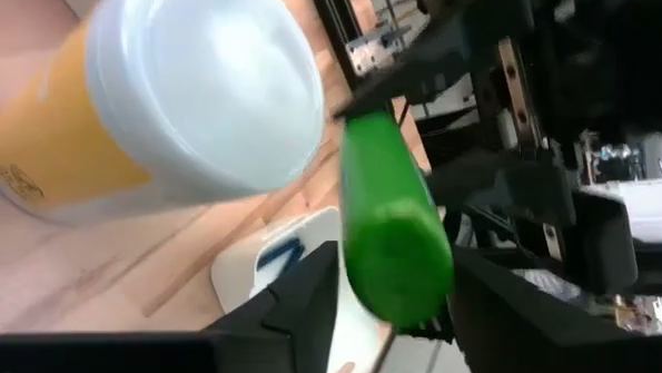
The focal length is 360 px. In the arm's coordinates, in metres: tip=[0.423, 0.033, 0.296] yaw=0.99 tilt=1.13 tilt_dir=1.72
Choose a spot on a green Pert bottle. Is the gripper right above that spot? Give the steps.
Green Pert bottle: pixel (396, 246)
Spot straight below the gripper: (44, 285)
Offset right in the image ~ -0.023 m (as if seen from straight overhead; perspective puts the point's pixel right of the landing spot)
Offset up in the image ~ -0.001 m
Image right, in the arm's axes = (cos(yaw), sin(yaw)) = (cos(0.99), sin(0.99)) = (0.549, 0.836)
Image up, in the arm's axes = (-sin(yaw), cos(yaw)) = (-0.836, 0.549)
Move = offset right * image right + offset up * image up = -0.023 * (0.549, 0.836) + (-0.001) * (-0.836, 0.549) = (-0.012, -0.020) m
Goal = tip + move = (0.423, 0.033) + (-0.012, -0.020) = (0.411, 0.013) m
Distance to move = sqrt((-0.012)**2 + (-0.020)**2) = 0.023 m
Lined up (within 0.02 m)? 0.023 >= 0.02, so no
